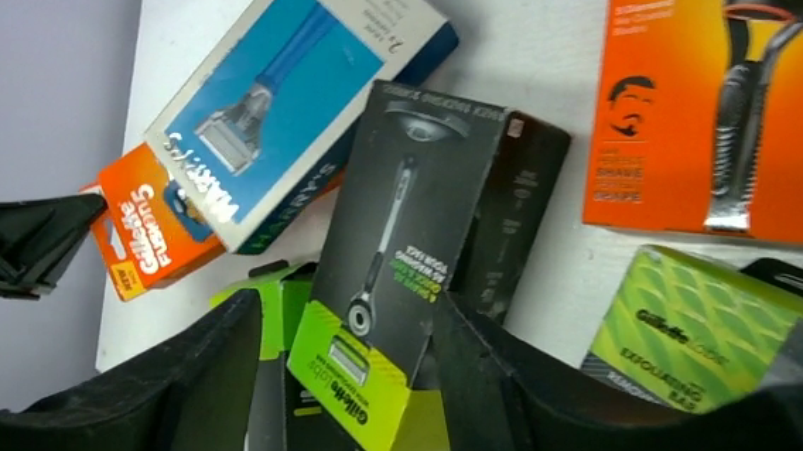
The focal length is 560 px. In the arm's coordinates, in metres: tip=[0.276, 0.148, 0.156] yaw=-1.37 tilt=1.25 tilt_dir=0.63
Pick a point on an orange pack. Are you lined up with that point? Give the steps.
Orange pack: at (150, 235)
Spot straight below the gripper: (613, 302)
Gap right in the image ≈ -0.283 m
Gap up in the image ≈ 0.052 m
Image right, in the arm's axes = (cos(yaw), sin(yaw)) = (cos(-1.37), sin(-1.37)) = (0.199, -0.980)
Image up, in the arm's axes = (-sin(yaw), cos(yaw)) = (0.980, 0.199)
Move = gap right * image right + gap up * image up = -0.283 * (0.199, -0.980) + 0.052 * (0.980, 0.199) = (-0.005, 0.288) m
New position = tip + move = (0.276, 0.148) + (-0.005, 0.288) = (0.271, 0.436) m
Distance to move = sqrt((-0.005)^2 + 0.288^2) = 0.288 m
Lined up (within 0.02 m)? 0.288 >= 0.02, so no
